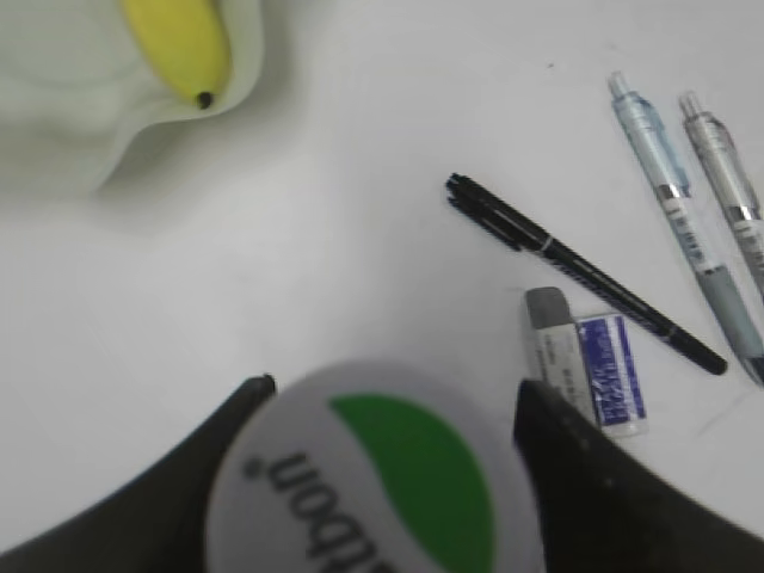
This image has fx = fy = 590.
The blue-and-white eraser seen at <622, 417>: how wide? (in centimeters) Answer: 1.9 centimeters
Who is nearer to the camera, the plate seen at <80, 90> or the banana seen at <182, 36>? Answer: the banana
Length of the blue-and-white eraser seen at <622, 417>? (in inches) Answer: 2.0 inches
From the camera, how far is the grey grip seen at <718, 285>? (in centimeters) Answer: 25.2 centimeters
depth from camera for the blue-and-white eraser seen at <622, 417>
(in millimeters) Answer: 243 millimeters
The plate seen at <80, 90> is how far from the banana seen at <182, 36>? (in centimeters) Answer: 7.8 centimeters
